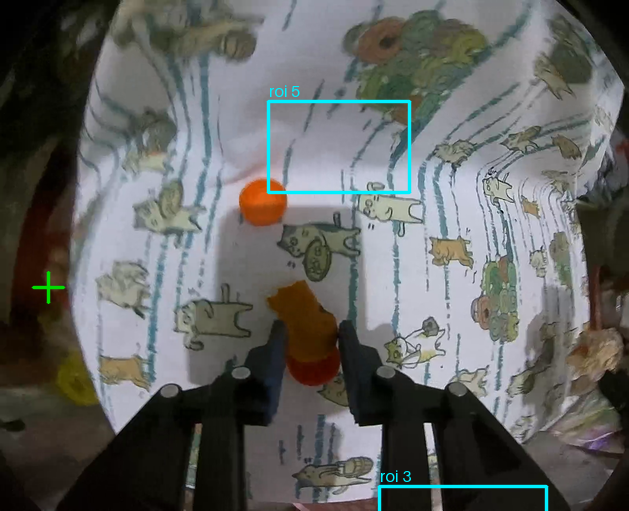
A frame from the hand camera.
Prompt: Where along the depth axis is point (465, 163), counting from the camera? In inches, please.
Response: 6.4 inches

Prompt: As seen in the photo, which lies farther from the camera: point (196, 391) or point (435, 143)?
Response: Point (435, 143)

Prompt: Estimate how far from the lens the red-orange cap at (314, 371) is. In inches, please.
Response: 4.8 inches

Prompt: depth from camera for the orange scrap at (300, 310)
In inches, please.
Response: 4.9 inches

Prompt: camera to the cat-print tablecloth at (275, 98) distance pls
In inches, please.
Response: 3.9 inches

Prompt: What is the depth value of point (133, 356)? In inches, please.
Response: 4.7 inches

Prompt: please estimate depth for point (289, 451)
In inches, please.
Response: 4.6 inches

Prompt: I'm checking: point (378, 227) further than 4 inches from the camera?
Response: Yes

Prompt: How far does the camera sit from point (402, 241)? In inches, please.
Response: 6.2 inches

